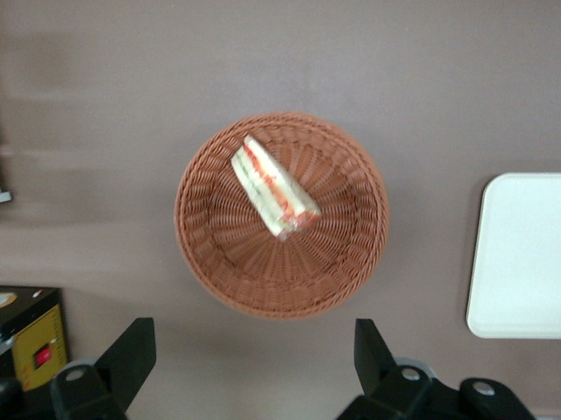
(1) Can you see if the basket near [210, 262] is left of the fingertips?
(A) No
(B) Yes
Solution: (B) Yes
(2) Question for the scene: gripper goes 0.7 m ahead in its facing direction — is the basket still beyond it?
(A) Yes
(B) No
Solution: (B) No
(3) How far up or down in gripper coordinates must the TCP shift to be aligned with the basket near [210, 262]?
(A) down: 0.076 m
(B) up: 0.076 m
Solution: (A) down: 0.076 m
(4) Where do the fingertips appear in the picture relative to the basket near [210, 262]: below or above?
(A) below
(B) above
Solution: (A) below
